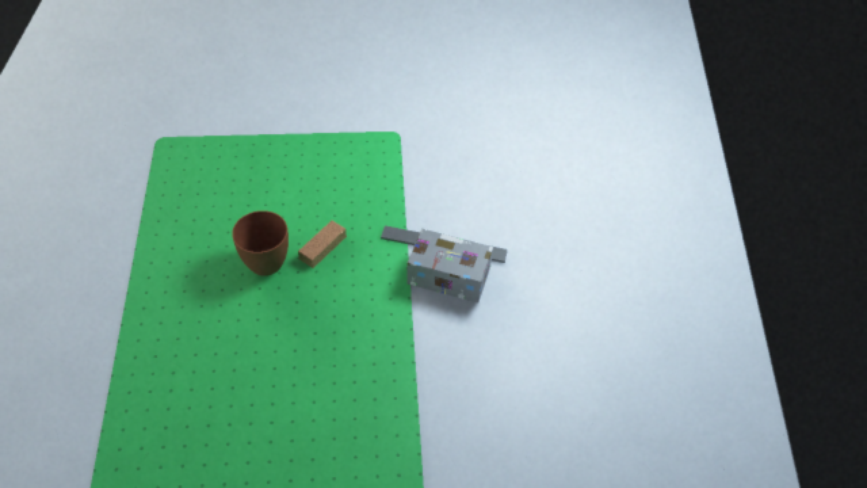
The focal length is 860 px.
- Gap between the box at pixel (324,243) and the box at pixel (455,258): 10 cm
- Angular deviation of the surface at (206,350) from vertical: 90°
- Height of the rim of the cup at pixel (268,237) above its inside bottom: 6 cm
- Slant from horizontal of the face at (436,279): 90°
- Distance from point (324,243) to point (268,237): 7 cm
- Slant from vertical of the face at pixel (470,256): 90°
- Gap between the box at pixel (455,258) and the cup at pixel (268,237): 15 cm
